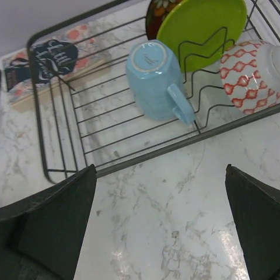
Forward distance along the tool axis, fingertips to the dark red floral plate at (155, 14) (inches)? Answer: About 11.4 in
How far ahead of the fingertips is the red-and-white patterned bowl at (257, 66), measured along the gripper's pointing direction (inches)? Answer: About 7.1 in
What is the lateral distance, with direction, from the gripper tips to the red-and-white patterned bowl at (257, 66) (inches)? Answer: Right 4.9 in
